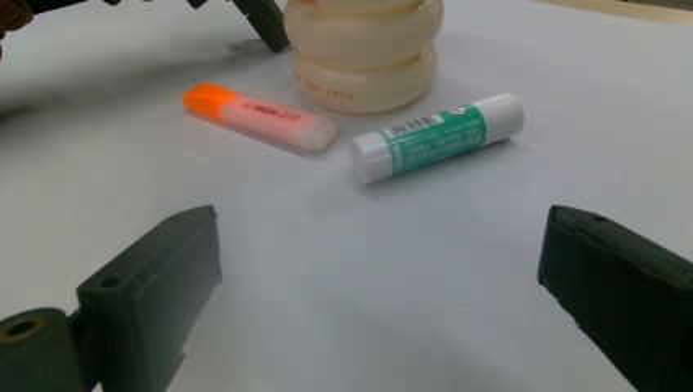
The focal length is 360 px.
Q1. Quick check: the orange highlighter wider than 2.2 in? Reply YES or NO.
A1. NO.

